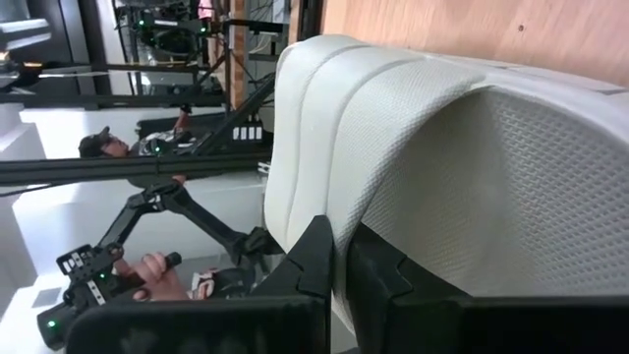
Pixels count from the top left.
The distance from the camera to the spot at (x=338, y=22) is 0.51 meters.
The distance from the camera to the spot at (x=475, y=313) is 0.04 meters.
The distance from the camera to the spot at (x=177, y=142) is 1.86 meters.
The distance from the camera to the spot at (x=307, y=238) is 0.09 meters.
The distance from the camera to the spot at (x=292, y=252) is 0.08 meters.
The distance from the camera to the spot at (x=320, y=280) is 0.06 meters.
